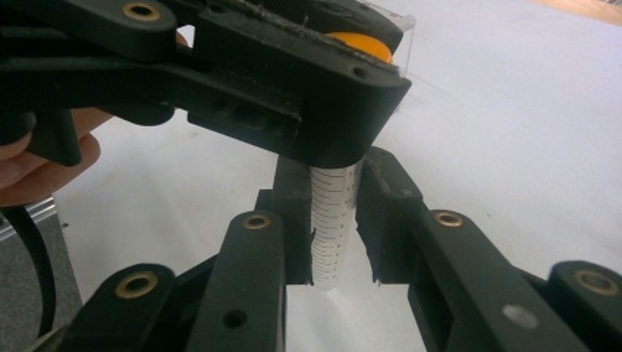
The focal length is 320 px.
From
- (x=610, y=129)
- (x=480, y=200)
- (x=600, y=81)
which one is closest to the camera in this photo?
(x=480, y=200)

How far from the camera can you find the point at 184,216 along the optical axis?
20.3 cm

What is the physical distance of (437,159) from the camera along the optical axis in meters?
0.22

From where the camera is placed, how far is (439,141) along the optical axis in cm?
22.9

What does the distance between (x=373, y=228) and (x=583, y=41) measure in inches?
13.67

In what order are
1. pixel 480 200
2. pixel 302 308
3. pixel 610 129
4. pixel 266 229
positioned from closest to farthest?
pixel 266 229 < pixel 302 308 < pixel 480 200 < pixel 610 129

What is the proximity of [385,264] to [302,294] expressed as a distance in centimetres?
9.5

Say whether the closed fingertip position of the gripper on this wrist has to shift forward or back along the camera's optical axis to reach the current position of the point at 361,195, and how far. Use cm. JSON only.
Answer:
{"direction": "back", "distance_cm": 1.8}

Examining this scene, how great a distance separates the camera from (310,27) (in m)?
0.08

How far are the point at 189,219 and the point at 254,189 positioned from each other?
0.04 meters

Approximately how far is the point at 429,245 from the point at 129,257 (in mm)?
181

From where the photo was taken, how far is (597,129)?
0.741ft

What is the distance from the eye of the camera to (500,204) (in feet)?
0.63

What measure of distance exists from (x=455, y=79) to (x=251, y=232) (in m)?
0.26

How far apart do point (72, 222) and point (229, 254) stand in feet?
0.66

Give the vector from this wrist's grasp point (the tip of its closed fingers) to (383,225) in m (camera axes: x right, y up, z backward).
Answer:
(0.009, -0.004, 0.032)

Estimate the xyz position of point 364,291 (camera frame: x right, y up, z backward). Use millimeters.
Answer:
(29, -60, -166)

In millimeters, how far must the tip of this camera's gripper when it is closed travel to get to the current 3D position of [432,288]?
48

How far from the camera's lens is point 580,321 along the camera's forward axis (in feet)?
0.18

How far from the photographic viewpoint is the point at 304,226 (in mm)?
79

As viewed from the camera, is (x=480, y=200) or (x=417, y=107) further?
(x=417, y=107)

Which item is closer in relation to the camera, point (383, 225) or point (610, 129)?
point (383, 225)

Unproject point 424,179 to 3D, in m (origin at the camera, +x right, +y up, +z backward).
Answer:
(0.075, -0.002, -0.209)

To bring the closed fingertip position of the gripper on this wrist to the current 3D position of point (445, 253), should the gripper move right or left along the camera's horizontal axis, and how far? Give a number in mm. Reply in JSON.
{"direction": "right", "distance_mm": 18}

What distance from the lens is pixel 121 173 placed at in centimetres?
23.0

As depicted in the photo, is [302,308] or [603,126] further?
[603,126]

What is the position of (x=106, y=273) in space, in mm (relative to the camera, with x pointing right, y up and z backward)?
(-117, -56, -182)
